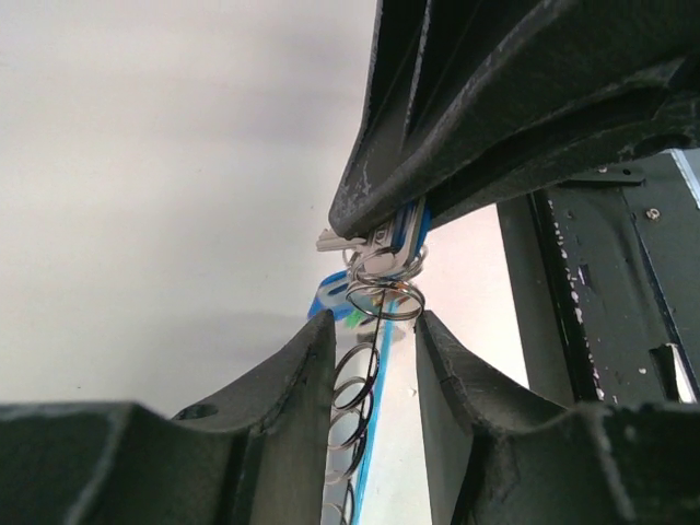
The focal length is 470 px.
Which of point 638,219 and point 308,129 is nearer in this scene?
point 638,219

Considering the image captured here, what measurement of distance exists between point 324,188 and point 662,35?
312 millimetres

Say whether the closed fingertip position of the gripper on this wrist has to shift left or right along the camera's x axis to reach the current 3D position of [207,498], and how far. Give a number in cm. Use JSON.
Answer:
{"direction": "left", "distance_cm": 2.2}

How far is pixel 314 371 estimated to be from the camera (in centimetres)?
10.0

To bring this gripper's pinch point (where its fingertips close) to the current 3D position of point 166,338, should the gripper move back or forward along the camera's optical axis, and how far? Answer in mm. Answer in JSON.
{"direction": "forward", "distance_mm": 143}

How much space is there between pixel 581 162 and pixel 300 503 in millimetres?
83

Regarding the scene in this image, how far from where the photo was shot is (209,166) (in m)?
0.376

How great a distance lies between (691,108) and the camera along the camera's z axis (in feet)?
0.230

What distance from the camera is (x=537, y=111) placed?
78 mm

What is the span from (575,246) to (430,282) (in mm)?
112

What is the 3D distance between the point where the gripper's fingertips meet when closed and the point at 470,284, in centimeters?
18.0

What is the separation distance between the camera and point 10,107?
0.413 meters

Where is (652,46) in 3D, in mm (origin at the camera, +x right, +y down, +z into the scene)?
(40, -29, 60)

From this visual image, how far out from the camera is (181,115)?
410 millimetres

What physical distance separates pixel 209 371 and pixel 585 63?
0.855 feet

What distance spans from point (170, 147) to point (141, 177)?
0.122 ft

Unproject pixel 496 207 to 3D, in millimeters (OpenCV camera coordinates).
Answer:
(116, -44, 367)

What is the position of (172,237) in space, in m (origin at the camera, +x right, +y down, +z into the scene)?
(-0.123, -0.017, 0.336)

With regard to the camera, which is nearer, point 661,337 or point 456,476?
point 456,476

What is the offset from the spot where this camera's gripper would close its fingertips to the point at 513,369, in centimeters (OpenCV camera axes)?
(9.1, 4.6, 13.0)

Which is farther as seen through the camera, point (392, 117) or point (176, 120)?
point (176, 120)

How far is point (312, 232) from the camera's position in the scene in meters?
0.339

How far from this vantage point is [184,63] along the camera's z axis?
1.477 feet

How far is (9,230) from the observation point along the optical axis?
1.113 feet

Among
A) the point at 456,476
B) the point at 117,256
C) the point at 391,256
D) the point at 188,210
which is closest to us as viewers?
the point at 456,476

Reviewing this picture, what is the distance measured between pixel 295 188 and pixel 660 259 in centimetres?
27.0

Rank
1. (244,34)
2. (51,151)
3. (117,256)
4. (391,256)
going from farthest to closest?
(244,34)
(51,151)
(117,256)
(391,256)
